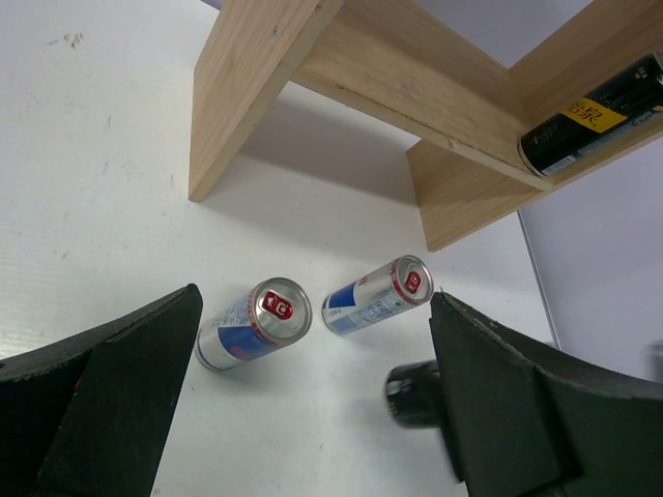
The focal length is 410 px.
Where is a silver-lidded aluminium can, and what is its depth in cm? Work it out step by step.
Position in the image: (270, 318)
Opposite edges: (239, 300), (266, 354)
Apparent span = sqrt((266 - 239)^2 + (354 - 300)^2) = 60 px
True span ≈ 4.7 cm
Distance from the camera = focal length * true span / apparent span = 410 * 4.7 / 60 = 32.1 cm
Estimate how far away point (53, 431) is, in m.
0.072
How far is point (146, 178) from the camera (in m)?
0.426
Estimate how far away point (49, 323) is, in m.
0.328
